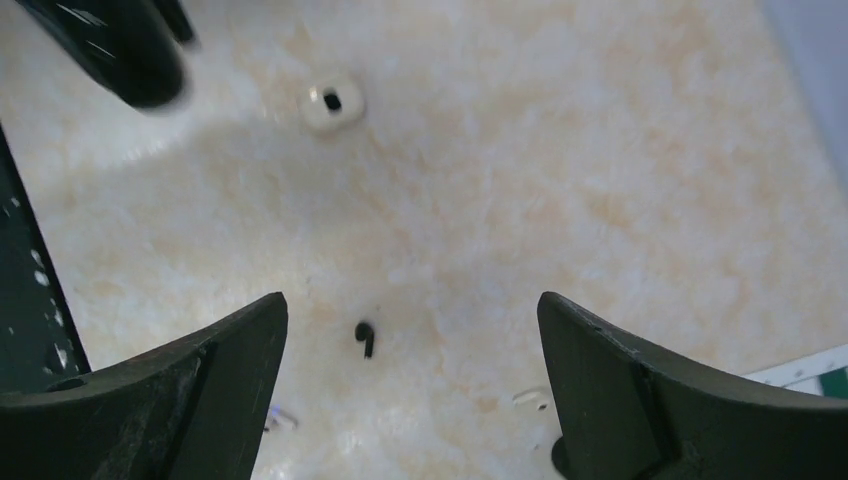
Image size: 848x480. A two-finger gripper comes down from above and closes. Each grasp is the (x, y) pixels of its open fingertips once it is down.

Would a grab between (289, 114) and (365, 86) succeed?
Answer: Yes

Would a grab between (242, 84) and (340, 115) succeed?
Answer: No

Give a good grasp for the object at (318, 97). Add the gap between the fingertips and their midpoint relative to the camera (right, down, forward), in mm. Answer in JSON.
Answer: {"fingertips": [[288, 110], [374, 98]], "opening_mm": 73, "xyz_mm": [-79, -119, 370]}

